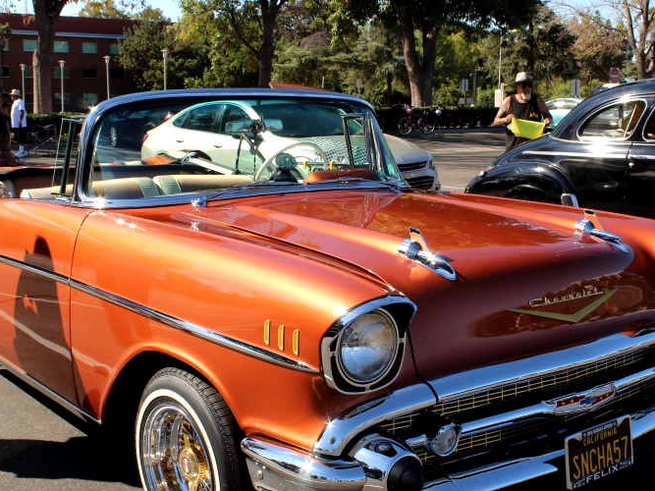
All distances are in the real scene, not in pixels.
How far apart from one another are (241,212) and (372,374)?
121 centimetres

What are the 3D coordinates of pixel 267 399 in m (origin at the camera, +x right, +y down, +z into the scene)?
(-0.17, 0.44, 2.35)

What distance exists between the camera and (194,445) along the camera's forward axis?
2730 millimetres

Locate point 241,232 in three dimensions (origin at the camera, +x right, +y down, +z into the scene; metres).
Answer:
(-0.31, -0.05, 2.96)

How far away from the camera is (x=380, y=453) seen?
2194 millimetres

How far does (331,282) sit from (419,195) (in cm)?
167

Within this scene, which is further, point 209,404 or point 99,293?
point 99,293

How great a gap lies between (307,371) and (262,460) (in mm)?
298

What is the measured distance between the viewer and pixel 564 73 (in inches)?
2858

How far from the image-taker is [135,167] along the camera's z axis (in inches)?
142

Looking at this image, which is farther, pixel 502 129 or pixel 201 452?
pixel 502 129

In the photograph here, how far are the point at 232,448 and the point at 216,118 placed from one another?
1.82m

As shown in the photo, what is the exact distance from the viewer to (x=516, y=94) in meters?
9.99

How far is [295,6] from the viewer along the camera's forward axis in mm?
59804

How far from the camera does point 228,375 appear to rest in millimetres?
2471

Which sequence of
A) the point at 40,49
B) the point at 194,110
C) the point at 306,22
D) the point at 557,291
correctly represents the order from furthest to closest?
1. the point at 306,22
2. the point at 40,49
3. the point at 194,110
4. the point at 557,291

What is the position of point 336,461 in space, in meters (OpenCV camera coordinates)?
(0.02, 0.58, 2.20)

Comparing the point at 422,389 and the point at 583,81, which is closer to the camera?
the point at 422,389

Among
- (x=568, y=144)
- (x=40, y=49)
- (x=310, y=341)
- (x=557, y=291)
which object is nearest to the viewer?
(x=310, y=341)

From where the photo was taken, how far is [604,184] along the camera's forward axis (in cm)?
697

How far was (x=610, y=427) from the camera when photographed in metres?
2.61

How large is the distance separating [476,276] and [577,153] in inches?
200

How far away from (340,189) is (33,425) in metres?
1.87
